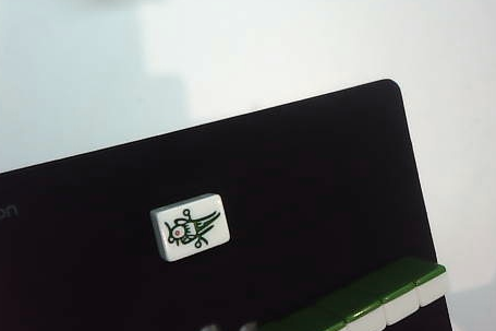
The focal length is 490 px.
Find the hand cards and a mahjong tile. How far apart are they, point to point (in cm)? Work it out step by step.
Hand cards: pixel (351, 316), depth ≈ 34.7 cm
Mahjong tile: pixel (190, 226), depth ≈ 31.5 cm
Gap in the image plane ≈ 12.7 cm
Depth gap = 34.7 - 31.5 = 3.2 cm
Distance = sqrt(gap in the image plane^2 + depth gap^2) = sqrt(12.7^2 + 3.2^2) = 13.1 cm
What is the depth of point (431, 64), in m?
0.452
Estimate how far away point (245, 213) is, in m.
0.359
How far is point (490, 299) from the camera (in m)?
0.481
